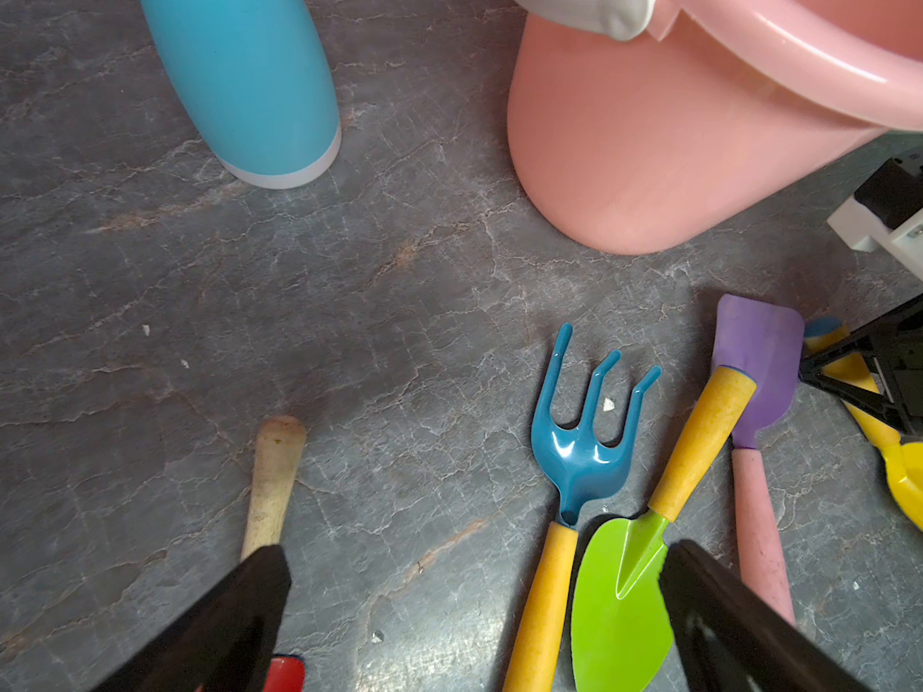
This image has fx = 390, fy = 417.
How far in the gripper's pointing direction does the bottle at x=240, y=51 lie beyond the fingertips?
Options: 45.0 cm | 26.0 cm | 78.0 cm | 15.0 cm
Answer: 15.0 cm
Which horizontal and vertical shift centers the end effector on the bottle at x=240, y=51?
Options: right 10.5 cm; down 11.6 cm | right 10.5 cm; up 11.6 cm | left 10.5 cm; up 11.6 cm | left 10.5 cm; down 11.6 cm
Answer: left 10.5 cm; up 11.6 cm
